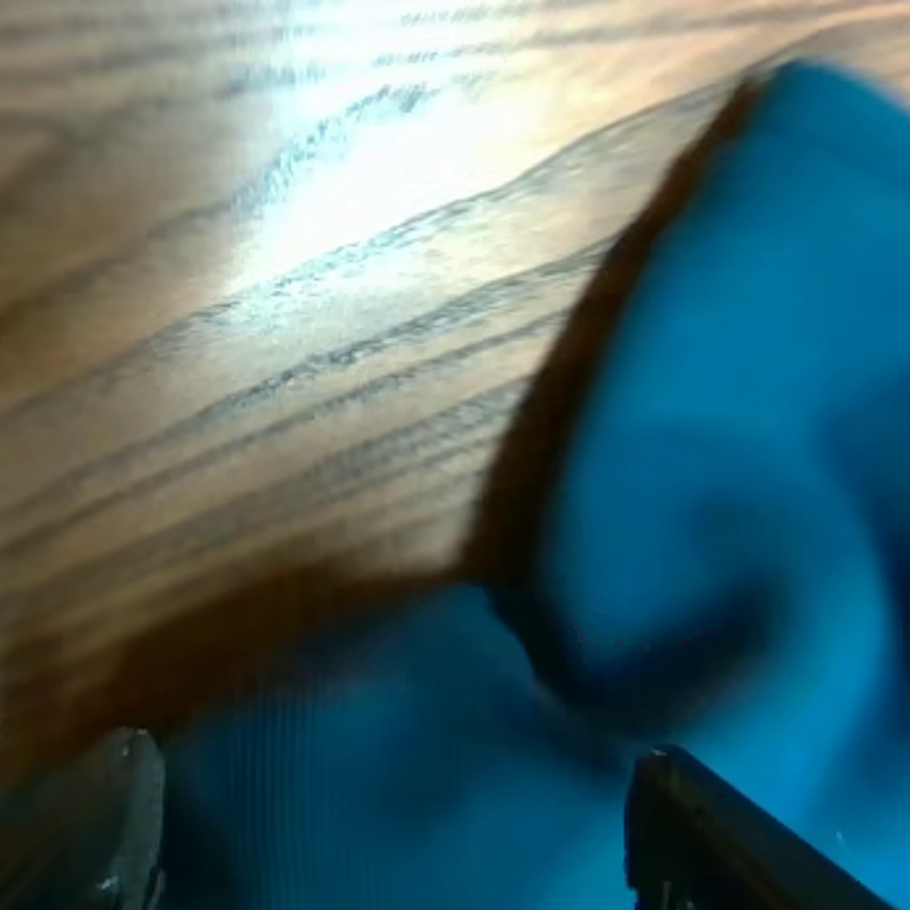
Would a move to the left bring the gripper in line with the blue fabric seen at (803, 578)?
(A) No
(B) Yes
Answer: A
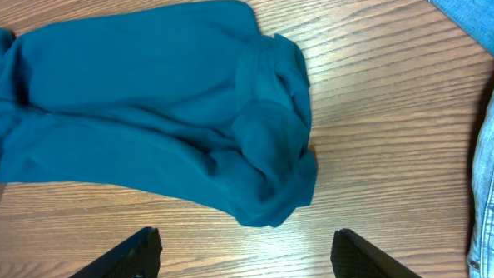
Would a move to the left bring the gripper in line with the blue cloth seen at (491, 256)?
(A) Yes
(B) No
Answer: B
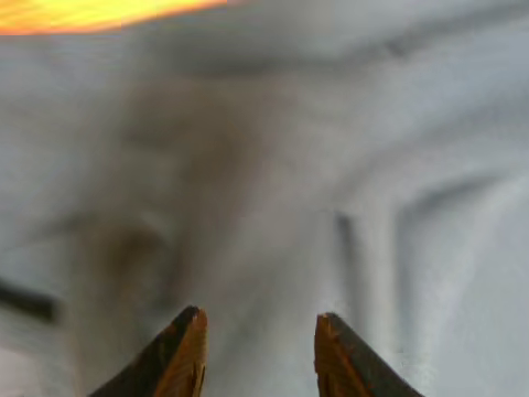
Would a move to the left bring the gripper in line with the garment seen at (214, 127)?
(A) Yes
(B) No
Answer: A
